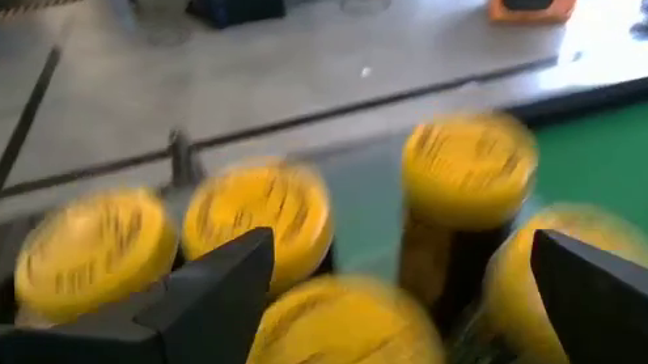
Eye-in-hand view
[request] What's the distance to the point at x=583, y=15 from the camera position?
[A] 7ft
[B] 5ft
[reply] [A] 7ft
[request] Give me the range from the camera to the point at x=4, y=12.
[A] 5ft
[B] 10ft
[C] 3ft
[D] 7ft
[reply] [B] 10ft
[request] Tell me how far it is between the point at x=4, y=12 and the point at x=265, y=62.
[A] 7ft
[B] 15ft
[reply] [A] 7ft
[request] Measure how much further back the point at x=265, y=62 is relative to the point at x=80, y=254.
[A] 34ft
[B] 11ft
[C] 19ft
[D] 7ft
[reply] [D] 7ft
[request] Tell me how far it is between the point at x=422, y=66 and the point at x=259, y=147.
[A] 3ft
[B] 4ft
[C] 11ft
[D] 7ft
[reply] [A] 3ft
